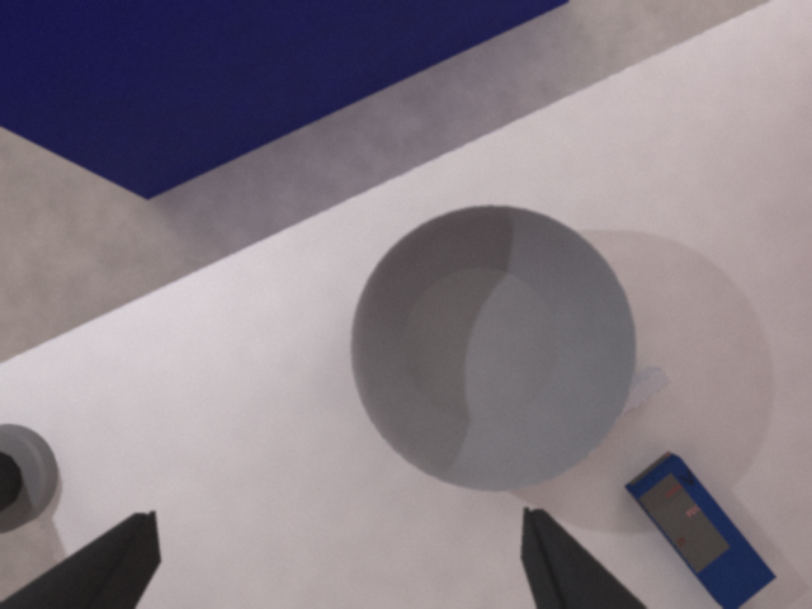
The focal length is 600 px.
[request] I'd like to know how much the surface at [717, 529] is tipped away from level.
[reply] 0 deg
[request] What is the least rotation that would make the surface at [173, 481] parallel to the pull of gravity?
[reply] 90 deg
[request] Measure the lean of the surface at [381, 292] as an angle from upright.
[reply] 24 deg
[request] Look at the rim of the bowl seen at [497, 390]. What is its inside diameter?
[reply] 8 in
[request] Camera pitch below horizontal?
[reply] 87 deg
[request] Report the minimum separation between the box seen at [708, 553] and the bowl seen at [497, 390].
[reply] 3 in
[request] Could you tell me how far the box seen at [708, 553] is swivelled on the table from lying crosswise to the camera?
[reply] 52 deg
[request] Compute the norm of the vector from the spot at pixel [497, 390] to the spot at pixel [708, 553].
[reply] 8 in
